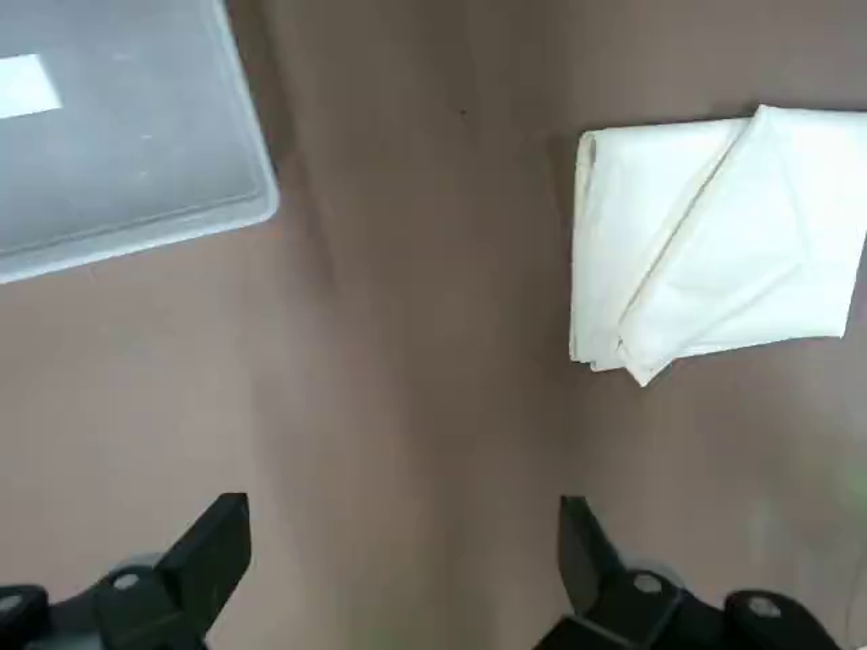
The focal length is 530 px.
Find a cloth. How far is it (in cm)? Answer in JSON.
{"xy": [718, 243], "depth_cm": 52.1}
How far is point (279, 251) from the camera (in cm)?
44.8
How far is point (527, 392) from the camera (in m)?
0.549
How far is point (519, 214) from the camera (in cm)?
49.2
